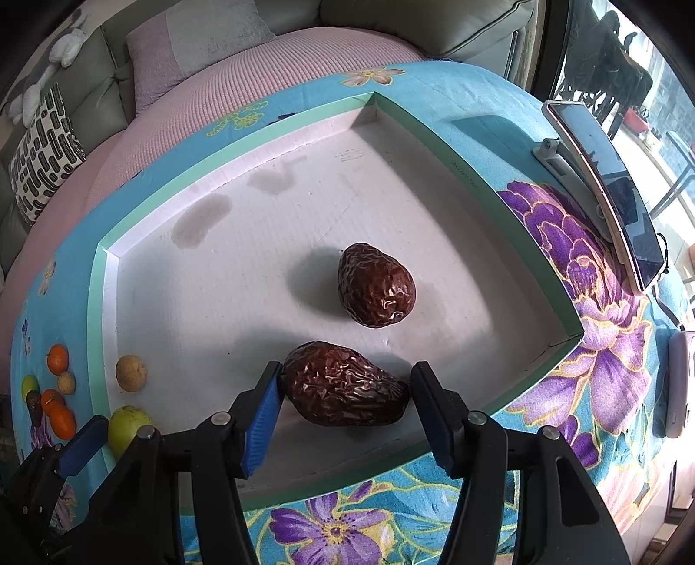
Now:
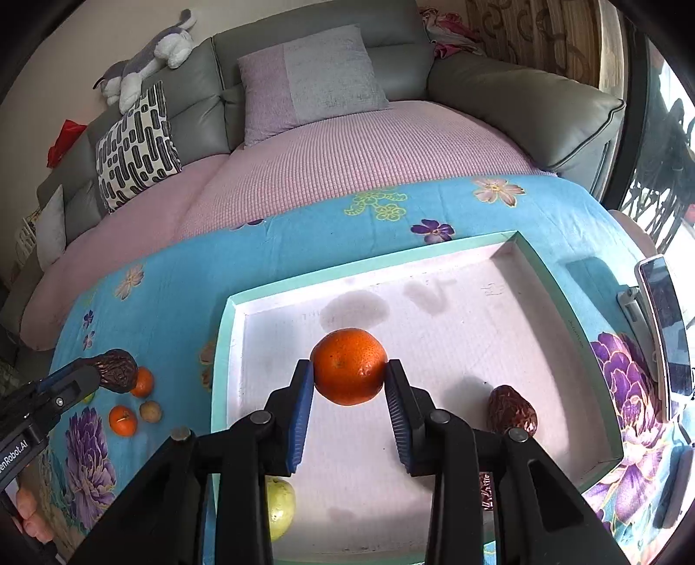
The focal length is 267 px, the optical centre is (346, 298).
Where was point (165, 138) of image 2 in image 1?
[67, 134]
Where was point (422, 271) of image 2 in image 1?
[269, 158]
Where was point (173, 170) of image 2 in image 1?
[77, 161]
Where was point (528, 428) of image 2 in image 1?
[391, 290]
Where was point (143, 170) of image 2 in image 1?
[52, 171]
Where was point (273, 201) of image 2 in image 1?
[153, 152]
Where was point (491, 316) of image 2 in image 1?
[348, 179]
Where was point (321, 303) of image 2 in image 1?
[174, 219]
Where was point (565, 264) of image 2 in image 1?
[452, 121]
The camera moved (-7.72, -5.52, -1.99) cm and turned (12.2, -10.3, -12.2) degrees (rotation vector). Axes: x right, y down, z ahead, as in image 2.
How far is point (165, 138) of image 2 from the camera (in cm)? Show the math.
Same point in image 1: (67, 134)
Lens distortion: too large to triangulate
Depth ≈ 62.4 cm
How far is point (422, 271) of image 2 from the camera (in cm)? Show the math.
Same point in image 1: (269, 158)
Lens distortion: too large to triangulate
Depth ≈ 24.3 cm
